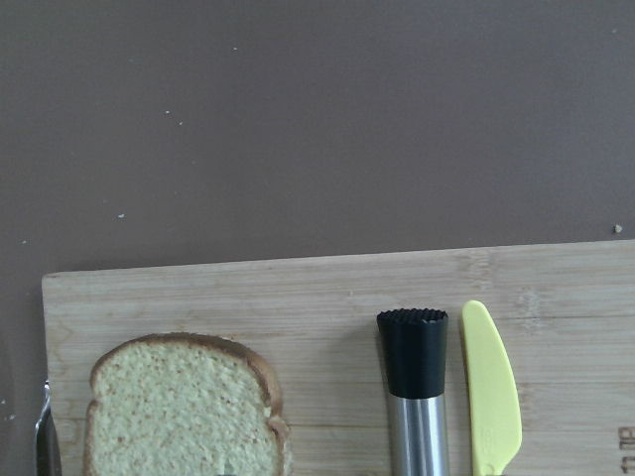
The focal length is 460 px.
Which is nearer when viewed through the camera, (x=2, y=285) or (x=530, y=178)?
(x=530, y=178)

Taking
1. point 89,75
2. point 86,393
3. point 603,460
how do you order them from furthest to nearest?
1. point 89,75
2. point 86,393
3. point 603,460

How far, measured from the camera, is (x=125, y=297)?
263mm

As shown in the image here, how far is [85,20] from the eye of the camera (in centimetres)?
29.0

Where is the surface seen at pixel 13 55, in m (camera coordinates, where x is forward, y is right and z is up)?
(0.301, -0.202, 0.120)

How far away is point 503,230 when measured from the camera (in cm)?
23.7

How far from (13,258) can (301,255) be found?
0.19m

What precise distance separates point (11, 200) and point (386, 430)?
27.4cm

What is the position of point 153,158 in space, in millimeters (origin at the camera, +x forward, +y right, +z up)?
(280, -101, 48)

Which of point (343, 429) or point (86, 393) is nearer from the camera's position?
point (343, 429)

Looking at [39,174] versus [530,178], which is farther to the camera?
[39,174]

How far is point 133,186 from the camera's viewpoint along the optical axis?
0.28 metres

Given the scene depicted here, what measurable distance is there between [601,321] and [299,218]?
158 mm

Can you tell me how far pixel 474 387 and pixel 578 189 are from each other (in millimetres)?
111

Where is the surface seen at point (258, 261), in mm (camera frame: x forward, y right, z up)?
(252, -33, -14)

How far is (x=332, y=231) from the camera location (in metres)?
0.26

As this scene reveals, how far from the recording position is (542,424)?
21.6 centimetres

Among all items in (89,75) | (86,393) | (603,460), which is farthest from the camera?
(89,75)

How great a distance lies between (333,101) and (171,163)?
10.4 centimetres

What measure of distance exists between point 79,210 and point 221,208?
96 millimetres

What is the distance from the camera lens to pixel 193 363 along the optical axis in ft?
0.77

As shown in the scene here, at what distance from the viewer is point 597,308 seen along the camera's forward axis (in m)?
0.21

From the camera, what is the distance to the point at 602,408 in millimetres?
211
